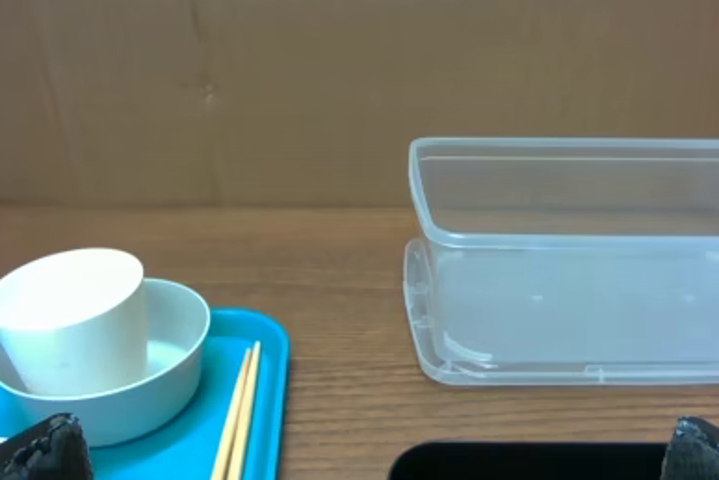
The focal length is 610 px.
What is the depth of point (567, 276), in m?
0.356
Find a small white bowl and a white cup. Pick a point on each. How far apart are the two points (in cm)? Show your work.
Small white bowl: at (121, 413), depth ≈ 32.0 cm
White cup: at (64, 306), depth ≈ 31.3 cm
Difference across the image ≈ 6.4 cm
Depth difference = 32.0 - 31.3 = 0.7 cm
Distance = √(difference across the image² + depth difference²) = √(6.4² + 0.7²) = 6.4 cm
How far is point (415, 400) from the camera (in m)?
0.373
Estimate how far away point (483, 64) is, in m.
0.578
